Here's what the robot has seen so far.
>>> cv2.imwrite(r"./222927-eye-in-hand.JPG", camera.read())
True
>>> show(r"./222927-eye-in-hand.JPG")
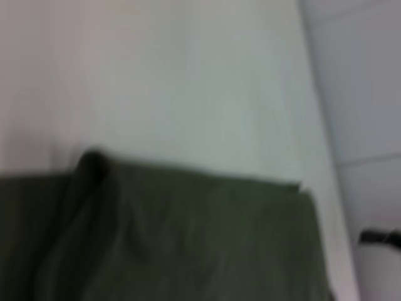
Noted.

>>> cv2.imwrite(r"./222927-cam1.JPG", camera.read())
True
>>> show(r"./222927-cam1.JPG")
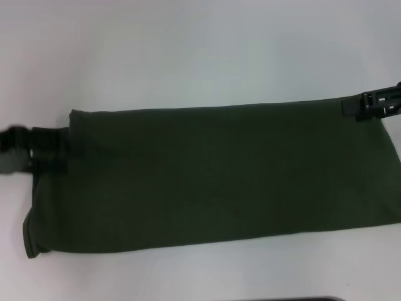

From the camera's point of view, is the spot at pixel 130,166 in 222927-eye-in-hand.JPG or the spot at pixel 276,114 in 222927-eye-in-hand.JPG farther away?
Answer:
Of the spot at pixel 276,114 in 222927-eye-in-hand.JPG and the spot at pixel 130,166 in 222927-eye-in-hand.JPG, the more remote from the camera is the spot at pixel 276,114 in 222927-eye-in-hand.JPG.
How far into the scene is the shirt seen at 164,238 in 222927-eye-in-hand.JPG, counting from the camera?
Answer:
The range from the camera to the shirt seen at 164,238 in 222927-eye-in-hand.JPG is 27.3 cm.
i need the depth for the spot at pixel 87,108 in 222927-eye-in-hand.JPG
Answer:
From where the picture was taken, the spot at pixel 87,108 in 222927-eye-in-hand.JPG is about 25.7 cm away.
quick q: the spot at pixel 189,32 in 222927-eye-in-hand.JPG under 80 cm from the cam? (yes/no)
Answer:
Yes.
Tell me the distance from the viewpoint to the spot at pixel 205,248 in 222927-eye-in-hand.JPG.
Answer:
The estimated depth of the spot at pixel 205,248 in 222927-eye-in-hand.JPG from the camera is 32.9 cm.
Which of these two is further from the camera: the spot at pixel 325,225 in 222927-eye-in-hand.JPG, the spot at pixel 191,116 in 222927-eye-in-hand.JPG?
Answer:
Of the spot at pixel 325,225 in 222927-eye-in-hand.JPG and the spot at pixel 191,116 in 222927-eye-in-hand.JPG, the more distant from the viewpoint is the spot at pixel 325,225 in 222927-eye-in-hand.JPG.
